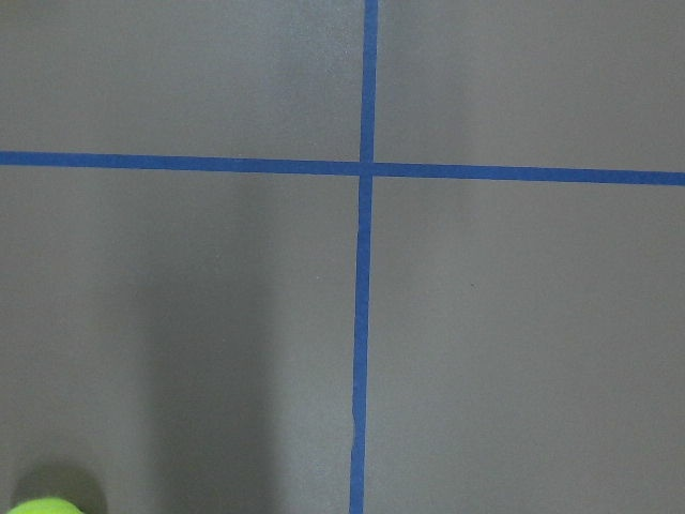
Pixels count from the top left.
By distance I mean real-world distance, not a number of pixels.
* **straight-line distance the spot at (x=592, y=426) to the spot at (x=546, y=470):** 1.9 in.
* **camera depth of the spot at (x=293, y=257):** 14.6 in.
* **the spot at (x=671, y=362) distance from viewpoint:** 14.9 in.
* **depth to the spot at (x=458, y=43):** 14.8 in.
